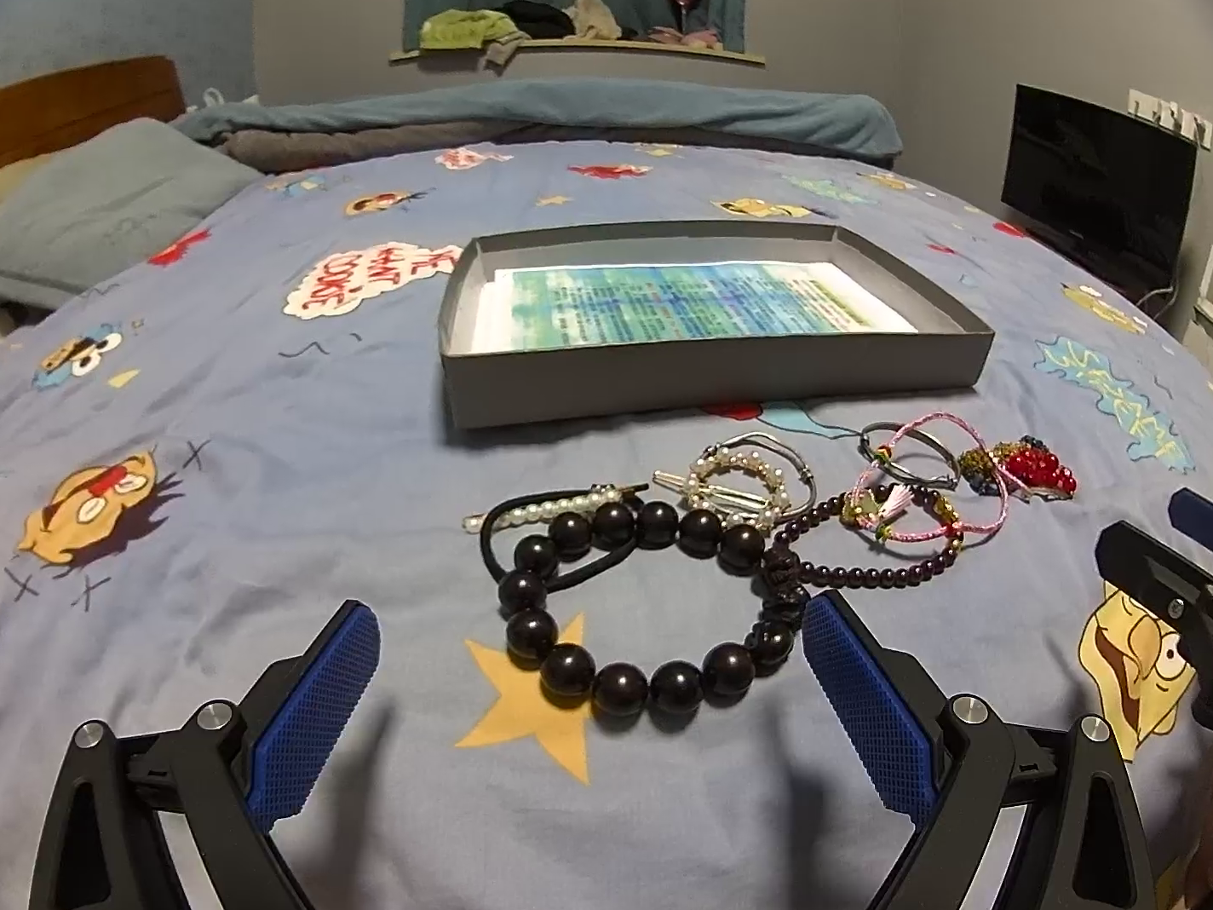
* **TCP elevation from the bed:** 2.2 centimeters
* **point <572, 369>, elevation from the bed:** 2.5 centimeters
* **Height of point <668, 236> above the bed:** 2.1 centimeters
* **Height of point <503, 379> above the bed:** 2.3 centimeters
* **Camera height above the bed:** 13.4 centimeters
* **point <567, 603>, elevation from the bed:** 0.0 centimeters
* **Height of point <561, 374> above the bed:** 2.3 centimeters
